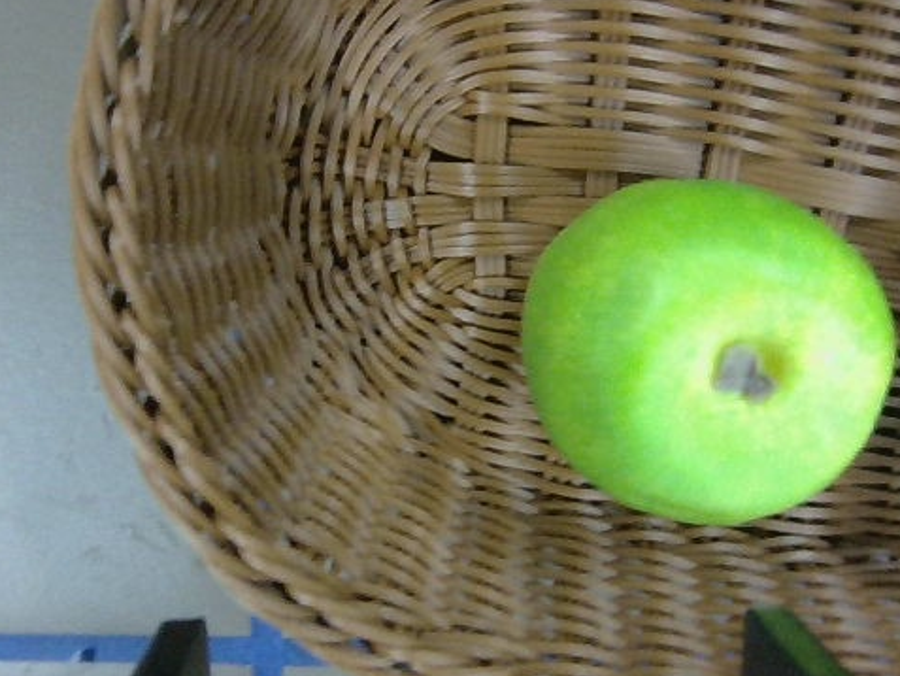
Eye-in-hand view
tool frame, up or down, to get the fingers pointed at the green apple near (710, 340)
Shift up.
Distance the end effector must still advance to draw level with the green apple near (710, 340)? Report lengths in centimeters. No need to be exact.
Close to 2 cm.
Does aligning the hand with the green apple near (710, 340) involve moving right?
yes
